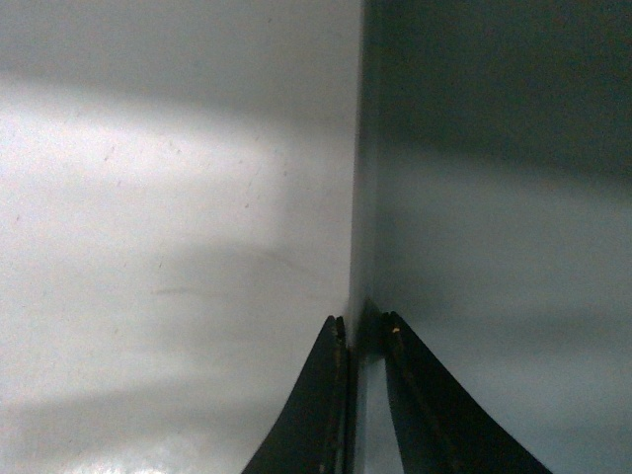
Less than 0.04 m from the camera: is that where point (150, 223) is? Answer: No
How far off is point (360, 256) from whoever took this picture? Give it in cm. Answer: The camera is 10.4 cm from point (360, 256).
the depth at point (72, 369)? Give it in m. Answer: Around 0.091 m.
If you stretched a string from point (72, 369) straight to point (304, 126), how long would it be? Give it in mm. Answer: About 80 mm, straight-line.
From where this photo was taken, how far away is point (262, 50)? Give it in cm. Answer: The camera is 10.5 cm from point (262, 50).
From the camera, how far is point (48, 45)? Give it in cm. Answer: Approximately 9.7 cm.
